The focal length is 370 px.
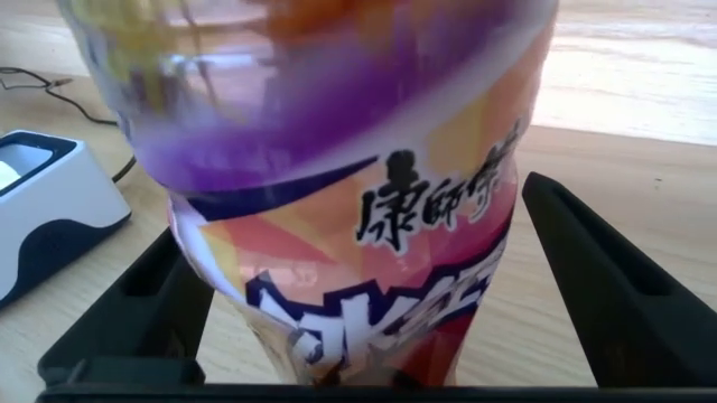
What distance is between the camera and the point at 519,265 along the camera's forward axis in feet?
0.72

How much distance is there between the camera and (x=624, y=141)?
12.57 inches

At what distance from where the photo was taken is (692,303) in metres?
0.07

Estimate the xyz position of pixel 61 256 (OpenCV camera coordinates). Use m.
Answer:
(-0.201, 0.038, 0.247)

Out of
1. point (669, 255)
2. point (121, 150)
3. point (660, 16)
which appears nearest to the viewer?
point (669, 255)

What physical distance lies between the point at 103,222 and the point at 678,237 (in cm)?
38.9

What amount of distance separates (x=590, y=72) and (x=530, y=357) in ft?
0.84

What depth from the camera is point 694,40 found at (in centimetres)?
27.3

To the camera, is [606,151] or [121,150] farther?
[121,150]

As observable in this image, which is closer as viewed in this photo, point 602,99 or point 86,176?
point 86,176

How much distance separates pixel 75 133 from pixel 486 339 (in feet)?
1.72

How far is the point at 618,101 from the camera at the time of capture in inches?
12.35

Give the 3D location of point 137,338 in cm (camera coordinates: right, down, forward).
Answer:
(-4.0, 2.5, 6.6)

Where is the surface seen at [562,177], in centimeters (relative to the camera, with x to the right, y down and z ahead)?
(16.4, -1.9, 28.8)

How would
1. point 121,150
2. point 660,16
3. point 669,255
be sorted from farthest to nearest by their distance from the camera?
point 121,150 > point 660,16 > point 669,255

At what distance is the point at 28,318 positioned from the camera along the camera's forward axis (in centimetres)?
23.0

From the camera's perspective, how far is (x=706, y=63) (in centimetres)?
27.7

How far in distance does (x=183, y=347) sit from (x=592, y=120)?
36.9 centimetres

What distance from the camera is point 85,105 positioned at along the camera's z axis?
0.54 metres

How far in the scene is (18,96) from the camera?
2.003 ft

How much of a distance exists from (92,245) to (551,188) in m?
0.30

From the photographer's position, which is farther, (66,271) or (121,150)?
(121,150)

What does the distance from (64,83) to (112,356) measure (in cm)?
79.3
